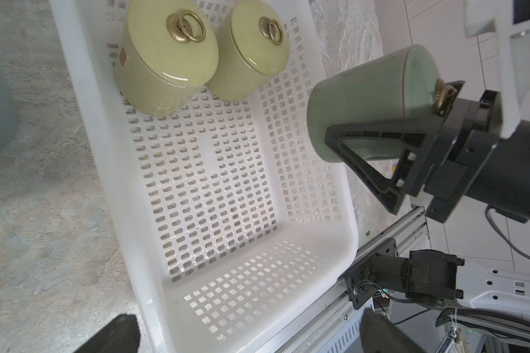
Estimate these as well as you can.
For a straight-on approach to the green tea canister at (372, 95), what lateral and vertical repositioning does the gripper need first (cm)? 10 cm right and 6 cm up, then it's aligned.
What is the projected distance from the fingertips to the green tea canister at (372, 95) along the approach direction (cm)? Estimated 14 cm.
